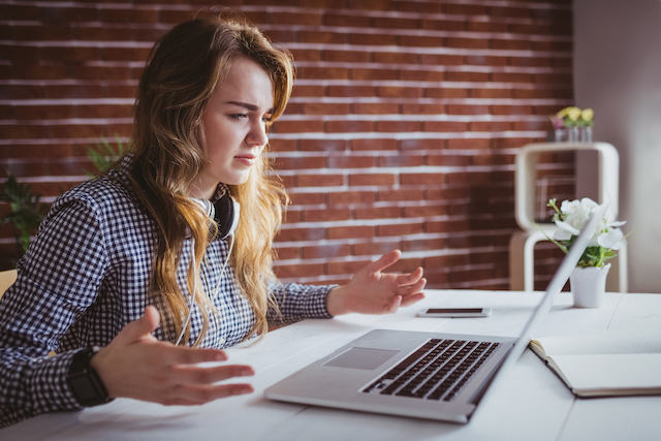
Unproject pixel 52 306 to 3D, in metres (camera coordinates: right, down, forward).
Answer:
(-0.49, 0.15, 1.03)

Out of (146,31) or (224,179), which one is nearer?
(224,179)

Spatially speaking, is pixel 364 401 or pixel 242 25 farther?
pixel 242 25

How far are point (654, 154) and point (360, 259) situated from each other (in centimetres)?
171

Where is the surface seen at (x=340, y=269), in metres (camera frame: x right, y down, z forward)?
(0.05, 0.26, 3.16)

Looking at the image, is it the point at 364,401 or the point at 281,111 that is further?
the point at 281,111

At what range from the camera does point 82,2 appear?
2.75 meters

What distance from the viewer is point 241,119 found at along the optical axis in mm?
1390

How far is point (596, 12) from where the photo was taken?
340cm

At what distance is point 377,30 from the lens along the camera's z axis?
3.15 m

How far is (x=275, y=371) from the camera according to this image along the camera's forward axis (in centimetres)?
100

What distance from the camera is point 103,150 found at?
2803 mm

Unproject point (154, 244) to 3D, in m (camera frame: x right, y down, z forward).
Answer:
(-0.38, 0.05, 1.25)

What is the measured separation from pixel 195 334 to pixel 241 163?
418mm

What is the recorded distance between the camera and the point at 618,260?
10.2ft

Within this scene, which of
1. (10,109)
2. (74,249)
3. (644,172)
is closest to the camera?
(74,249)

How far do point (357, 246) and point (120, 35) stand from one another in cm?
159

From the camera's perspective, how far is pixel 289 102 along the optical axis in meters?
3.04

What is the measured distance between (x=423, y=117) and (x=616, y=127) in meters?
1.13

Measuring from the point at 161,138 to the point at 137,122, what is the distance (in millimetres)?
112

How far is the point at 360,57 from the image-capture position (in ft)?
10.3

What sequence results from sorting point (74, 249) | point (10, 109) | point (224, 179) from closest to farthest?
point (74, 249)
point (224, 179)
point (10, 109)

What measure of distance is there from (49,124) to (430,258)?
2.08m
